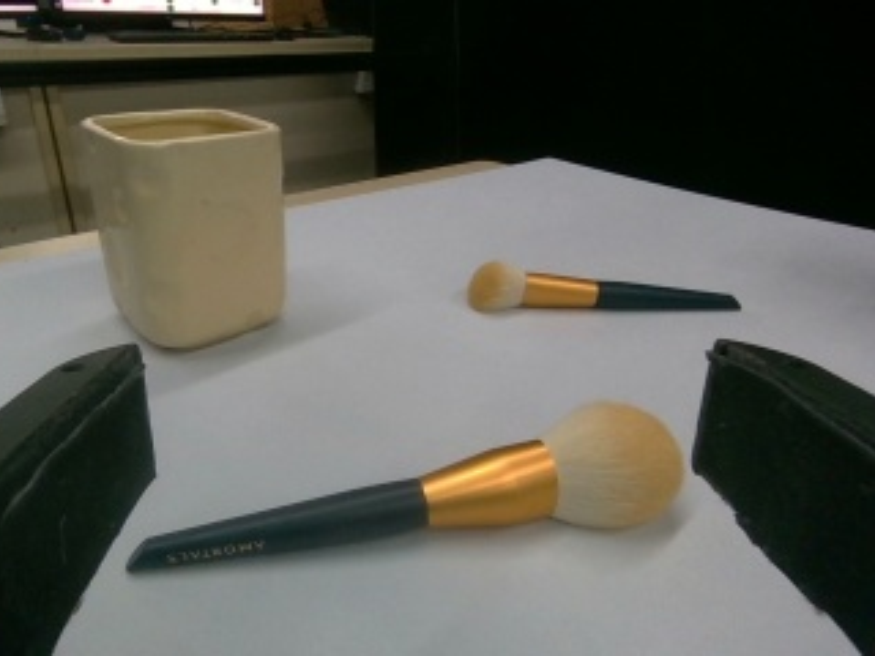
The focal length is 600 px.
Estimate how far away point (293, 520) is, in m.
0.196
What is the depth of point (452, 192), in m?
0.599
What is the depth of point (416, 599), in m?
0.186
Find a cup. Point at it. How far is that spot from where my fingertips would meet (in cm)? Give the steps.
Where the fingertips would meet: pixel (415, 367), depth ≈ 11.4 cm
Cup: pixel (184, 165), depth ≈ 26.5 cm
Ahead = object depth - fingertip depth = 26.5 - 11.4 = 15.1 cm
Right of the fingertips ≈ -9.0 cm
Down from the fingertips ≈ -8.0 cm
Total distance = √(ahead² + right² + down²) = √(15.1² + (-9.0)² + (-8.0)²) = 19.3 cm
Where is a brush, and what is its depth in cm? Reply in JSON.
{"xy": [591, 474], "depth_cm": 20.0}
